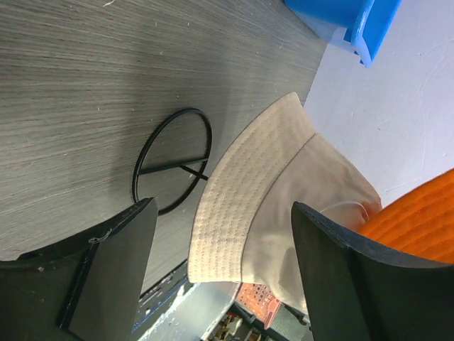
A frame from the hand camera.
> To grab the blue bin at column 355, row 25, do I steer left or right?
right
> The orange fabric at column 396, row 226 - right of the hand or not?
yes
